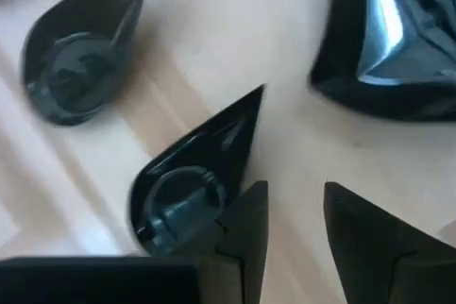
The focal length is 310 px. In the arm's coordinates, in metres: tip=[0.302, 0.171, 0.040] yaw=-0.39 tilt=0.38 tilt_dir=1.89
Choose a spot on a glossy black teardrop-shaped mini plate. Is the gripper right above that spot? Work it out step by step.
Glossy black teardrop-shaped mini plate: at (76, 45)
Where the gripper would land: (310, 178)
Offset right in the image ≈ -0.100 m
Offset up in the image ≈ 0.059 m
Image right, in the arm's axes = (cos(yaw), sin(yaw)) = (cos(-0.39), sin(-0.39)) = (0.925, -0.380)
Image up, in the arm's axes = (-sin(yaw), cos(yaw)) = (0.380, 0.925)
Move = offset right × image right + offset up × image up = -0.100 × (0.925, -0.380) + 0.059 × (0.380, 0.925) = (-0.070, 0.093) m
New position = tip + move = (0.302, 0.171) + (-0.070, 0.093) = (0.232, 0.264) m
Length of the move = √((-0.070)² + 0.093²) = 0.116 m
Lined up (within 0.02 m)? 0.116 ≥ 0.02, so no
